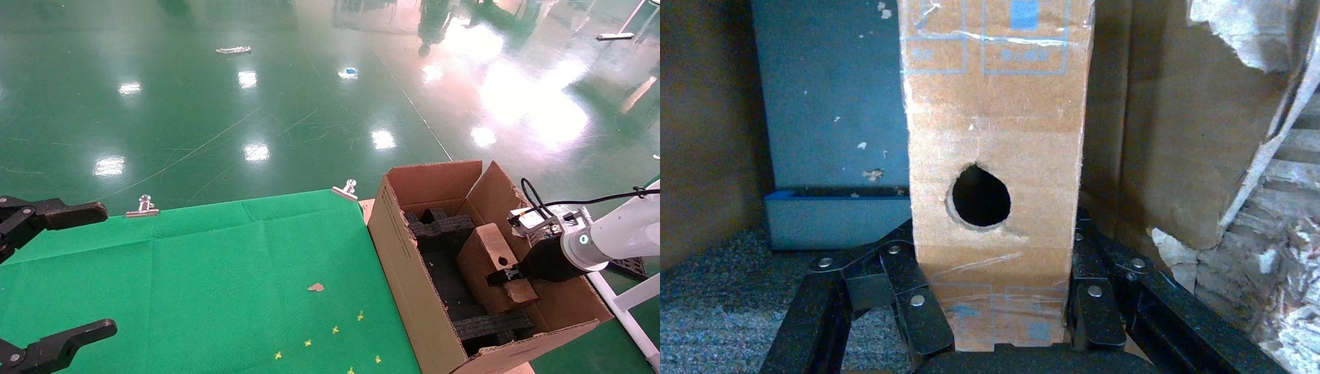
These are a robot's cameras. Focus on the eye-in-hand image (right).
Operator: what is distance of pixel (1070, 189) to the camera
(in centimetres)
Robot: 9.8 cm
